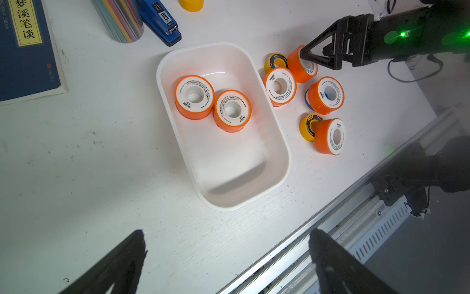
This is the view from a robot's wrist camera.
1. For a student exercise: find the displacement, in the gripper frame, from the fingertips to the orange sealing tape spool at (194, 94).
left: 6.8 cm, up: 2.9 cm and forward: 24.4 cm
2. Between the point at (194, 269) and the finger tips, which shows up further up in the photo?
the finger tips
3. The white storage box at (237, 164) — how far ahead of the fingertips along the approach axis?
about 20.0 cm
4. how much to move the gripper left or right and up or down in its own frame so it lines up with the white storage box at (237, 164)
right: 1.0 cm and down: 8.4 cm
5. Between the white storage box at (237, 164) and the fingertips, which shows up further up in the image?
the white storage box at (237, 164)
